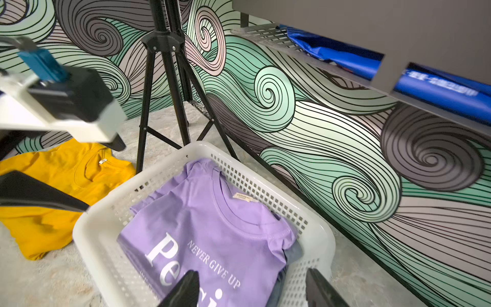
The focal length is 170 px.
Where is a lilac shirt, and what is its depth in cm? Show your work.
Pixel: (198, 229)
Edges: (147, 198), (269, 295)
Apparent span = sqrt((269 - 147)^2 + (295 - 198)^2) = 156 px
True span: about 28.1 cm
Depth = focal length * true span / apparent span = 170 * 28.1 / 156 = 30.6 cm
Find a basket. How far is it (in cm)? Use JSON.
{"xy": [123, 288], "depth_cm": 23.1}
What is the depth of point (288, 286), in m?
0.287
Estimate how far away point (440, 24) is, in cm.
10.7
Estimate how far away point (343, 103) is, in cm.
32.5
